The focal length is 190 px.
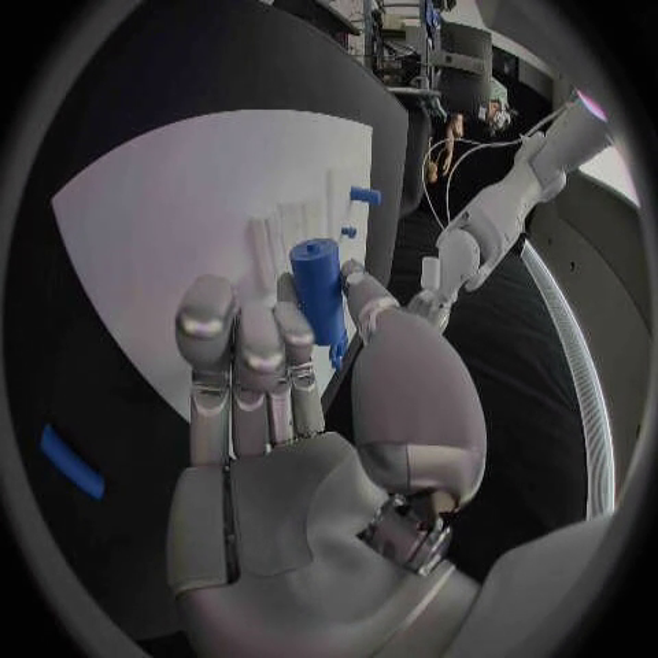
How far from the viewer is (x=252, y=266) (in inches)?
5.42

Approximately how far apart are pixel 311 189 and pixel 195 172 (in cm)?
11.6

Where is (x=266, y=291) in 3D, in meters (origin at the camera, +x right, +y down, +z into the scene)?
(-0.050, -0.027, 0.159)

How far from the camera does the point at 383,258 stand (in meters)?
0.568

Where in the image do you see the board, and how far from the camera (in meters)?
(178, 206), 0.076 meters

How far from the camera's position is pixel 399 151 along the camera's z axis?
0.412 m

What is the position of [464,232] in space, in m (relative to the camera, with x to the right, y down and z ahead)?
(0.260, -0.142, 0.265)

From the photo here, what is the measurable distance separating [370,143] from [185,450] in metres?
0.405

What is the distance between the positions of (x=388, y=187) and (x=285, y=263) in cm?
39.1

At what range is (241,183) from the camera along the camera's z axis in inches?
4.11

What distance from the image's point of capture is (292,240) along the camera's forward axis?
0.548 feet

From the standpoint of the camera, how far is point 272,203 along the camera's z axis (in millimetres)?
133

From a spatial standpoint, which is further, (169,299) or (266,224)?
(266,224)

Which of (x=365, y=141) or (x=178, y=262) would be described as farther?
(x=365, y=141)

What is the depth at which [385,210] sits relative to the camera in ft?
1.424

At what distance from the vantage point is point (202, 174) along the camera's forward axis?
0.262 feet

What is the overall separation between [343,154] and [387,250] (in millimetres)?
440
